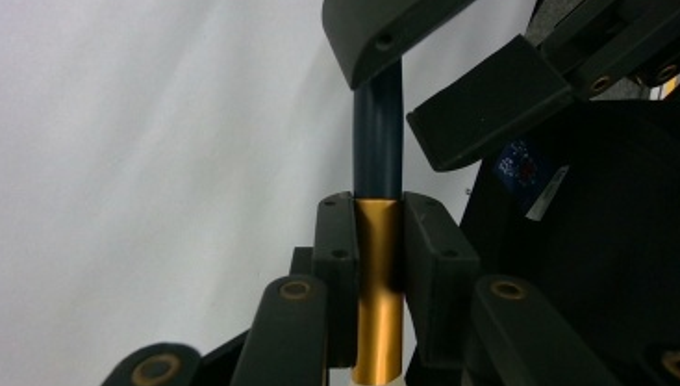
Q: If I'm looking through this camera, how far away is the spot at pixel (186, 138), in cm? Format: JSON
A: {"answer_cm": 15.7}
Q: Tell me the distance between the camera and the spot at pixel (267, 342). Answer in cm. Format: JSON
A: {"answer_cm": 5.1}
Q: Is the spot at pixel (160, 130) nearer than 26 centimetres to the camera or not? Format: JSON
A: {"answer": true}
